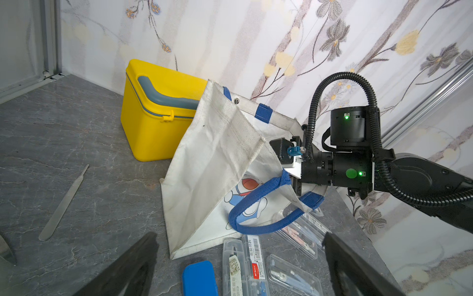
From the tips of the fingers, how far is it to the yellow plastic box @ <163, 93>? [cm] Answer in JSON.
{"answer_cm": 28.8}

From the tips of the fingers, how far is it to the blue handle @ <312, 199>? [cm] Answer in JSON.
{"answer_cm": 25.4}

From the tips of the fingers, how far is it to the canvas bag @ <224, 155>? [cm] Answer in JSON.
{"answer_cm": 12.1}

